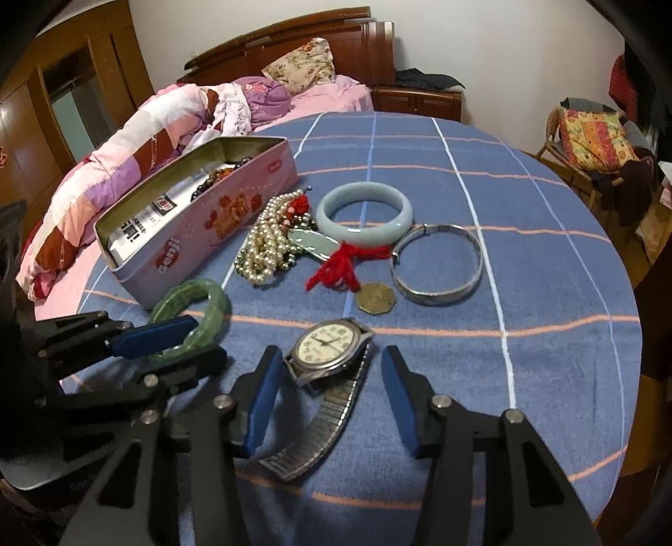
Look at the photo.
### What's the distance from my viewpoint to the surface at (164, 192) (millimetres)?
263

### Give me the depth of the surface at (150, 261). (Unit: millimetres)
154

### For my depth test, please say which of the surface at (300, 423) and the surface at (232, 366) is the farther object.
surface at (232, 366)

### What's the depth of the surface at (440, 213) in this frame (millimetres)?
187

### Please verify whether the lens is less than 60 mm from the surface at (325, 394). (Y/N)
N.

